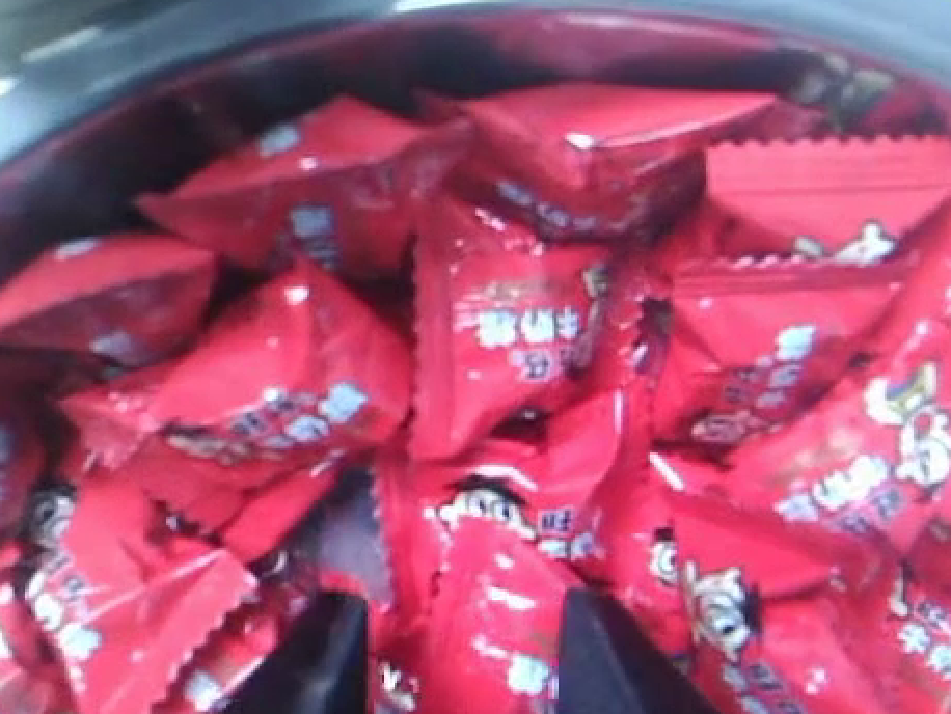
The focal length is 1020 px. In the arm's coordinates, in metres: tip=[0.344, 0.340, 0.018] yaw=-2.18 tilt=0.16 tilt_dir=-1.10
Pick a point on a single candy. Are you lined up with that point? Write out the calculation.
Single candy: pixel (482, 665)
Going straight down, the gripper lands at: (465, 642)
Offset right in the picture ≈ 0.002 m
Offset up in the picture ≈ -0.002 m
Picture right, in the arm's axes = (cos(yaw), sin(yaw)) = (cos(-2.18), sin(-2.18)) = (-0.572, -0.820)
Picture up, in the arm's axes = (-sin(yaw), cos(yaw)) = (0.820, -0.572)
Move = offset right · picture right + offset up · picture up = 0.002 · (-0.572, -0.820) + (-0.002) · (0.820, -0.572) = (-0.003, 0.000) m
Goal = tip + move = (0.344, 0.340) + (-0.003, 0.000) = (0.341, 0.340) m
Length of the move = √((-0.003)² + 0.000²) = 0.003 m
Lined up (within 0.02 m)? 0.003 < 0.02, so yes
